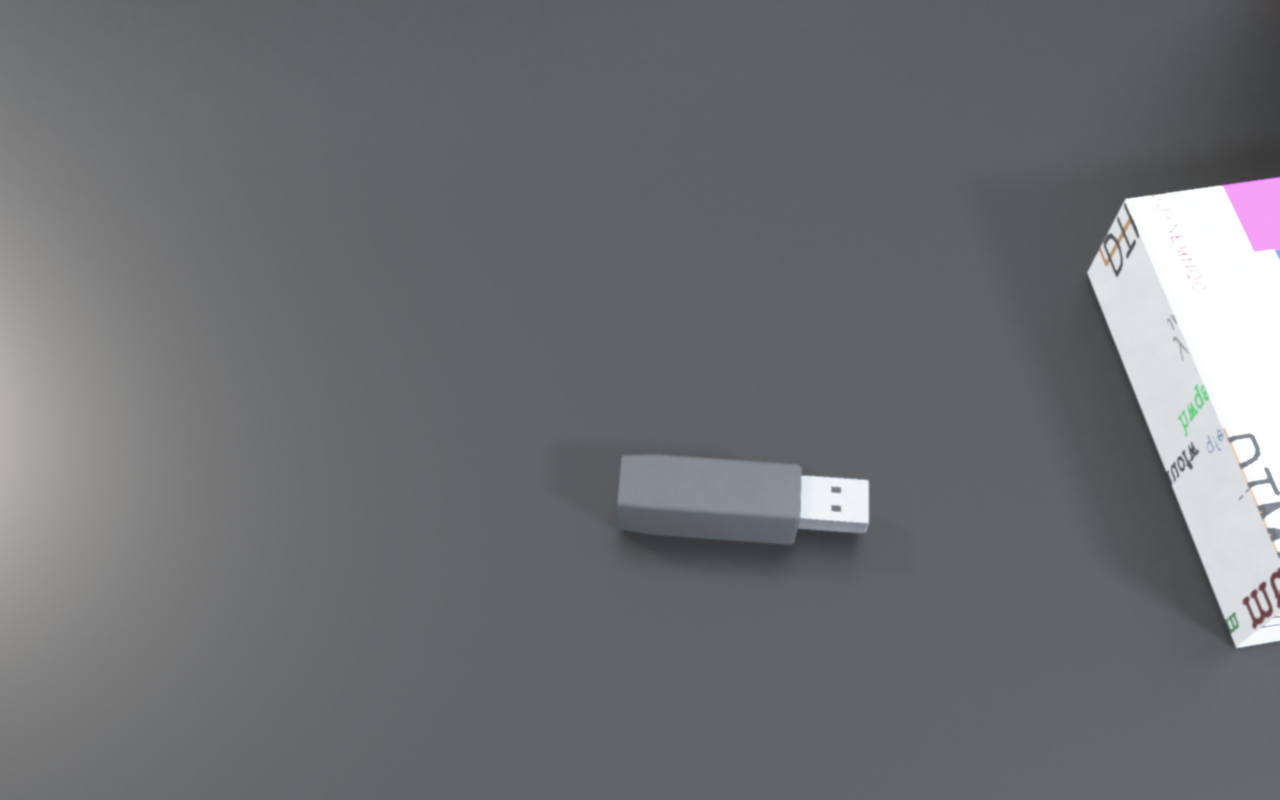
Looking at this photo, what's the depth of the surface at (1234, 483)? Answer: Roughly 219 millimeters from the viewpoint.
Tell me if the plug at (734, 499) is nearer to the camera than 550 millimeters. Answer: Yep
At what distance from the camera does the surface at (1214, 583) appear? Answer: The surface at (1214, 583) sits about 231 millimeters away.
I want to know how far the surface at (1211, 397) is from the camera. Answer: Somewhere near 223 millimeters.
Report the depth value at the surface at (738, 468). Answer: It's about 230 millimeters away.
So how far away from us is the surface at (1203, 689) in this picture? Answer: The depth is 224 millimeters.
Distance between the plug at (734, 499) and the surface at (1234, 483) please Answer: My estimate is 82 millimeters.
